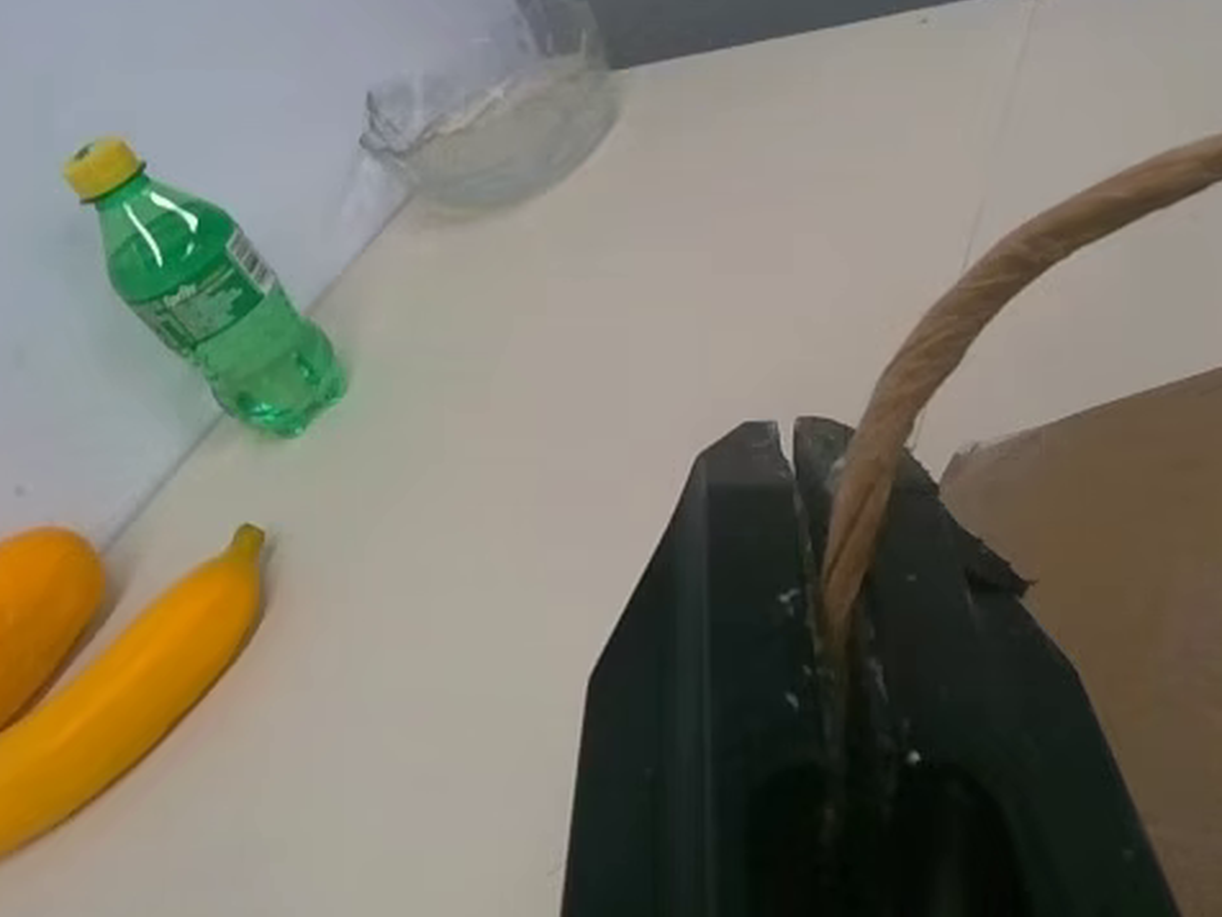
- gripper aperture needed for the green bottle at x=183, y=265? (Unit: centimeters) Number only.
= 5.8
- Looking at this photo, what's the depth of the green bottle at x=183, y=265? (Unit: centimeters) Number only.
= 45.5
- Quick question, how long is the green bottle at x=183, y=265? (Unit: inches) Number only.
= 6.4
